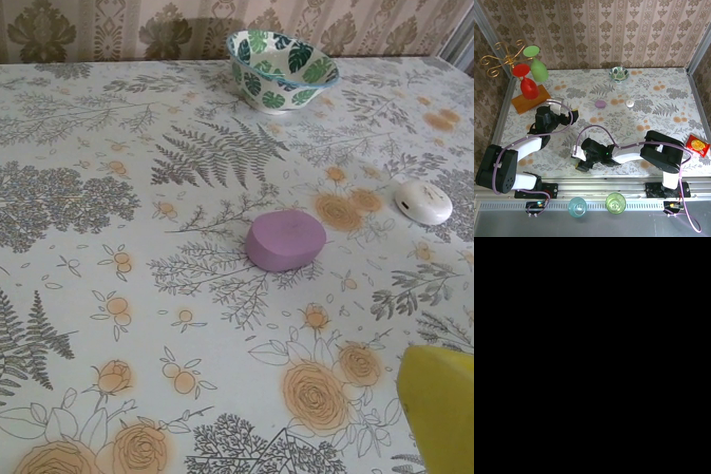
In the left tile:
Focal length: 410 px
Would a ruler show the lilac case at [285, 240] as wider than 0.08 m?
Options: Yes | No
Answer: No
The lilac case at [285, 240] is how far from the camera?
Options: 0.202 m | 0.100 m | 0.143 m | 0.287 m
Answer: 0.287 m
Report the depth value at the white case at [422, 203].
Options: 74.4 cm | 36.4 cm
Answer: 36.4 cm
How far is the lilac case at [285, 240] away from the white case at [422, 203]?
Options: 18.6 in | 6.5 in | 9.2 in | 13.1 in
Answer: 6.5 in
